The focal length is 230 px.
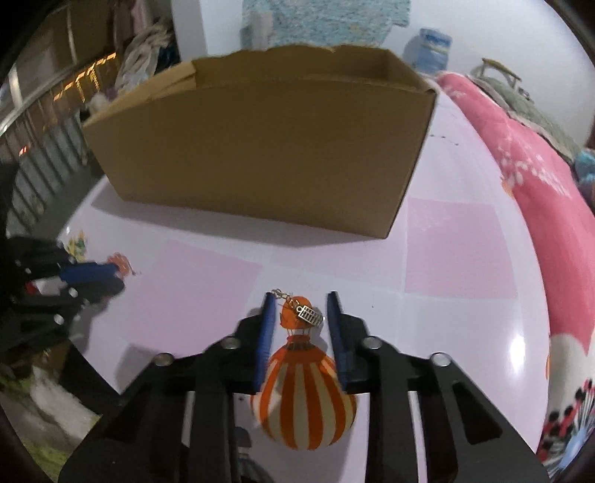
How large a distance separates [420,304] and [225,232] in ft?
0.51

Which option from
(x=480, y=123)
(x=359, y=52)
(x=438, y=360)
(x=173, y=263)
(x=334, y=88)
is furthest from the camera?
(x=480, y=123)

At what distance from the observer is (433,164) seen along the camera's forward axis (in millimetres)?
215

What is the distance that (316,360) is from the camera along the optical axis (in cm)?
12.0

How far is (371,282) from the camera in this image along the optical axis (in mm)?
148

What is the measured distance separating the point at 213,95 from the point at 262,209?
9.3 centimetres

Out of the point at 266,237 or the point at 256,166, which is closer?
the point at 256,166

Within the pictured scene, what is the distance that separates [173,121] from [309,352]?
16.4 cm

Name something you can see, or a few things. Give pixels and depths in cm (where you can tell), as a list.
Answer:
- printed orange striped balloon (303,401): 10.6 cm
- chain (309,315)

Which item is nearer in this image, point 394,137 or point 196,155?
point 394,137

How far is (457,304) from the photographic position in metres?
0.13

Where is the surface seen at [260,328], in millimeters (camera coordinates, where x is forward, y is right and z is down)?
(86, -18, 33)

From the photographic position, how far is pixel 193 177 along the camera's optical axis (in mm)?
154

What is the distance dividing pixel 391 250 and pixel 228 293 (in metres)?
0.12

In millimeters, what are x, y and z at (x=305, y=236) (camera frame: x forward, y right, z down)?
(171, 1, -6)

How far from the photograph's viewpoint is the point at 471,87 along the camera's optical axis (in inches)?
14.88

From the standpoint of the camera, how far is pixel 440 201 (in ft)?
0.60

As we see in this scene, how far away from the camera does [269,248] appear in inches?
6.56
